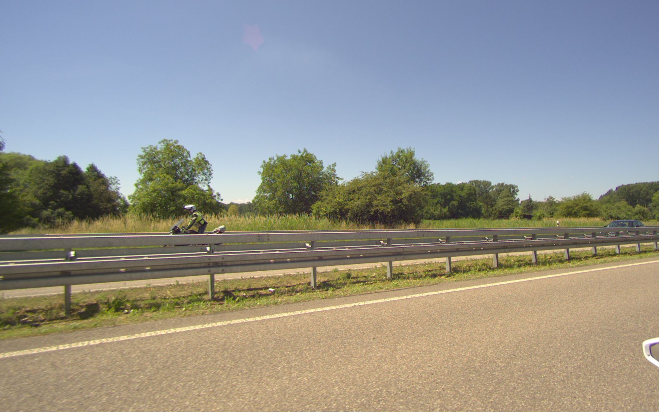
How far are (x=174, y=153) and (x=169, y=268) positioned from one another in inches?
1820

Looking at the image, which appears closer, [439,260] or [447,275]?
[447,275]

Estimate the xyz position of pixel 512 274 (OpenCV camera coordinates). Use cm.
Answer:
(434, 152, 810)

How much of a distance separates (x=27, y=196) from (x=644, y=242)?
3160 centimetres

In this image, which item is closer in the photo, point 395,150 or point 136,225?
point 136,225

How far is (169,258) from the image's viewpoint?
5.24 m

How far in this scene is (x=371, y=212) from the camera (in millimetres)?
29518

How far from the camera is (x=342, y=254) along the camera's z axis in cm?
689

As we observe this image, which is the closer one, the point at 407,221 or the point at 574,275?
the point at 574,275

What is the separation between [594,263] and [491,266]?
11.4 ft

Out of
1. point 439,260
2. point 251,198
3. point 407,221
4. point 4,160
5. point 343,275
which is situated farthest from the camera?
point 251,198

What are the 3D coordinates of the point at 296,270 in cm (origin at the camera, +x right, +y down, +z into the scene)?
(-87, 147, 835)

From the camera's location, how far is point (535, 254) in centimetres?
1161

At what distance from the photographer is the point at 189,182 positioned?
158 feet

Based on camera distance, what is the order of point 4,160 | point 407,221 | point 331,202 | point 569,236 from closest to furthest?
point 569,236
point 4,160
point 331,202
point 407,221

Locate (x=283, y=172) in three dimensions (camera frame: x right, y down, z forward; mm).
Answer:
(-6878, -4949, 47998)

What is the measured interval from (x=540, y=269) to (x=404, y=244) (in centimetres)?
410

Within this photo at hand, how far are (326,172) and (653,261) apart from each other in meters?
44.1

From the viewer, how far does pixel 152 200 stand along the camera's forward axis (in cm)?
4562

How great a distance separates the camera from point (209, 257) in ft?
18.4

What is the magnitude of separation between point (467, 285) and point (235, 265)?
4.52 m

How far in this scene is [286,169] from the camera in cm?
5129

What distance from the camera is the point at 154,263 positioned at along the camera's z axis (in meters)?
5.22
